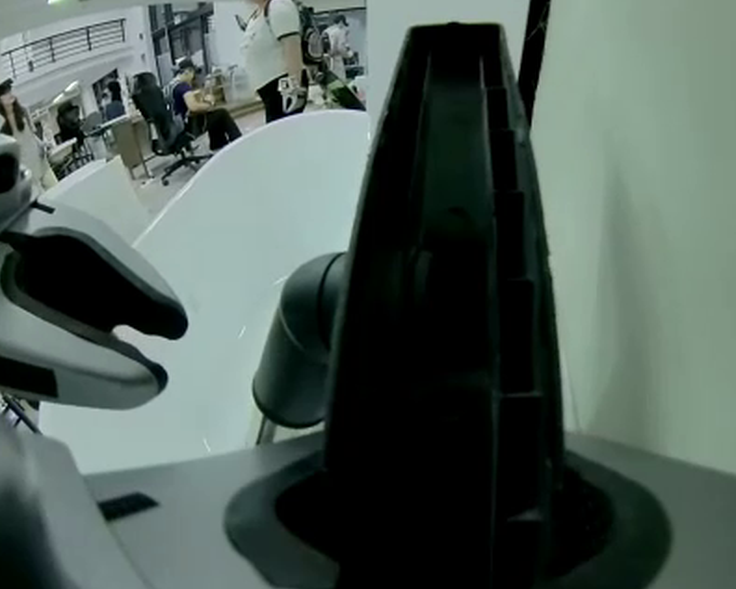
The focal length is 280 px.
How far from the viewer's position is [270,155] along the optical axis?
1.002m

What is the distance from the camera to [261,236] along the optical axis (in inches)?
40.88

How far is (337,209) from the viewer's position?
1.020 metres

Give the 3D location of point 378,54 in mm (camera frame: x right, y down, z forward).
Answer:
(-6, -320, 312)

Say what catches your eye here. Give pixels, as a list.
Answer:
- black floor nozzle (443, 303)

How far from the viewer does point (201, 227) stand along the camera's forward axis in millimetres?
862

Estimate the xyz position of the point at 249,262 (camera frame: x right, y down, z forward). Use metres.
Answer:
(-0.420, -0.107, 1.008)

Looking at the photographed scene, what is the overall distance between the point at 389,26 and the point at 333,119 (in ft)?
2.514

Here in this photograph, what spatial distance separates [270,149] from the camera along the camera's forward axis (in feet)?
3.278

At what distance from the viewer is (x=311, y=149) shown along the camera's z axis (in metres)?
0.995

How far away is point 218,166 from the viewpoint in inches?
36.57

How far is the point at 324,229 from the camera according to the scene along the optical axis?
1.053m
